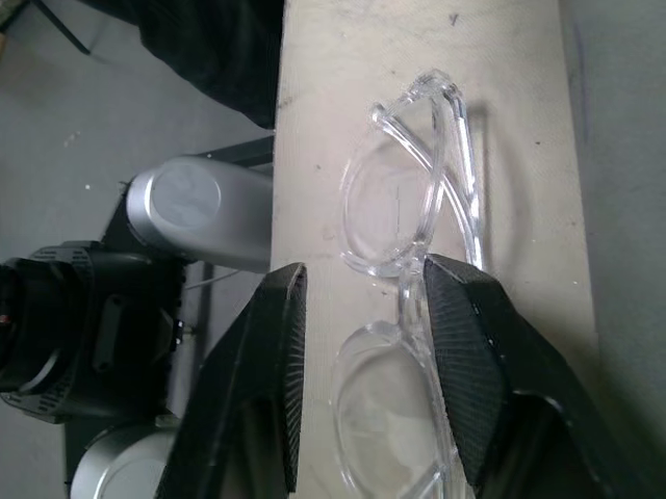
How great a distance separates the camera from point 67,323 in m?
0.267

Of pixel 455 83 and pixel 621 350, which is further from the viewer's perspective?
pixel 455 83

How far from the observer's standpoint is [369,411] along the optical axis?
123 mm

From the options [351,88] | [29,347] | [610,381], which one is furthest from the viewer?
[29,347]

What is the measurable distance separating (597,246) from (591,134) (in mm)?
27

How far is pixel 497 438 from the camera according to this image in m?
0.061

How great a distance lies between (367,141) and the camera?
0.466 ft

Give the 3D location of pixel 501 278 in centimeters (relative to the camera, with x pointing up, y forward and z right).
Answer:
(-0.8, 11.1, 4.7)

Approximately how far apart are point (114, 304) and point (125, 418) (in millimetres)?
88

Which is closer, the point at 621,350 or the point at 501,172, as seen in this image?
the point at 621,350

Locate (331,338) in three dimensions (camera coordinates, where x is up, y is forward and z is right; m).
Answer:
(-0.030, 0.133, 0.001)

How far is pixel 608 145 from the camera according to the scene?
0.292 feet

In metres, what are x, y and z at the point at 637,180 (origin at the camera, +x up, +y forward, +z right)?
(0.013, 0.080, 0.061)

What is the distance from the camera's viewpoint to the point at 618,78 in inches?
3.38

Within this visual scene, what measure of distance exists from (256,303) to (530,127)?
0.093 metres

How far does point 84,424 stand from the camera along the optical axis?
0.298 meters

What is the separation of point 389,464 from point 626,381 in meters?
0.065

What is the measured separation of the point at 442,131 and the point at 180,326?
297 mm

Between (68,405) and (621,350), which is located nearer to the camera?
(621,350)

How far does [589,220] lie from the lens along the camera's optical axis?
98mm

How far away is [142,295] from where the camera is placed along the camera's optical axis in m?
0.321

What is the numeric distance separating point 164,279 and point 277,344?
31.1 centimetres

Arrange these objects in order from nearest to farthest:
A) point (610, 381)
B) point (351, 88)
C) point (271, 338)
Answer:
1. point (271, 338)
2. point (610, 381)
3. point (351, 88)
